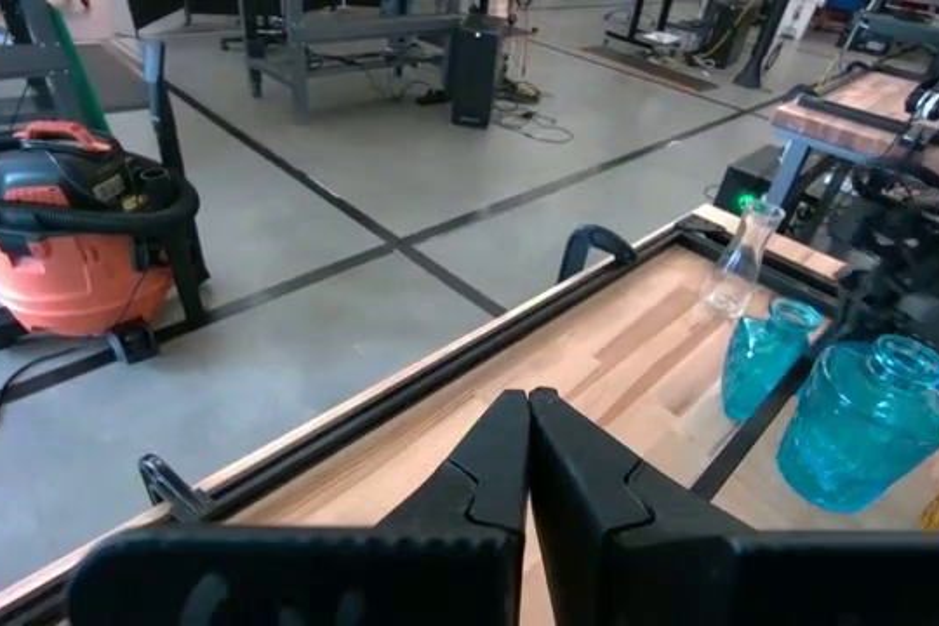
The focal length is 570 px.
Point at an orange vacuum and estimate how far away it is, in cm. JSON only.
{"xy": [84, 218], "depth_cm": 144.1}
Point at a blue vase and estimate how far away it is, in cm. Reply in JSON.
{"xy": [880, 409], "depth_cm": 27.5}
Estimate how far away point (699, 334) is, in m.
0.690
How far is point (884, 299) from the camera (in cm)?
39.4
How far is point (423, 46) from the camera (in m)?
4.092
